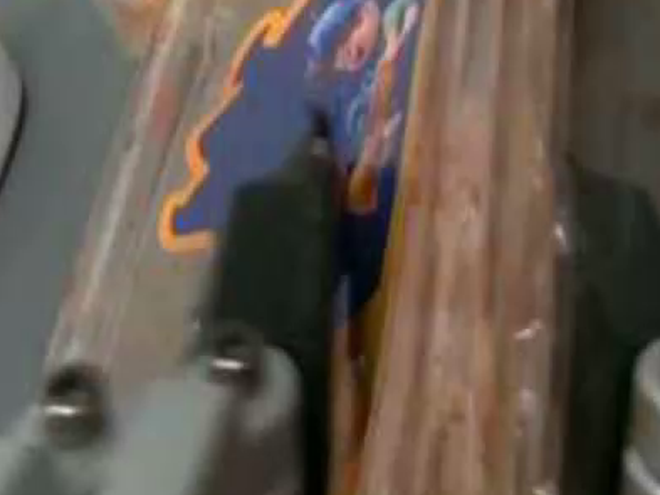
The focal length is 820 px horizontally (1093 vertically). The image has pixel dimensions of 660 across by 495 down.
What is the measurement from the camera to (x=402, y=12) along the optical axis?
0.442ft

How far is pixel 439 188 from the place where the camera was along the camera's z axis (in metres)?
0.111

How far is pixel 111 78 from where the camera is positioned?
32.0 cm

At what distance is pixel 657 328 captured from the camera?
0.273ft

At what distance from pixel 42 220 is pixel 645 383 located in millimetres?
255

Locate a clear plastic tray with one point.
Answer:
(445,133)

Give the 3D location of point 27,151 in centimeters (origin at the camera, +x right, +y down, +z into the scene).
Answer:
(-12.6, -3.0, 34.3)

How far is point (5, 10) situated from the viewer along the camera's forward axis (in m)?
0.490

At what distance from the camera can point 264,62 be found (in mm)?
156

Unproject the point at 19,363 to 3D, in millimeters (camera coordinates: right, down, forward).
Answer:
(-95, 26, 253)

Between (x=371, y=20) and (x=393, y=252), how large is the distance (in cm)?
4.2

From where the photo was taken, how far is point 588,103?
0.483 ft

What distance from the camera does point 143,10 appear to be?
270mm
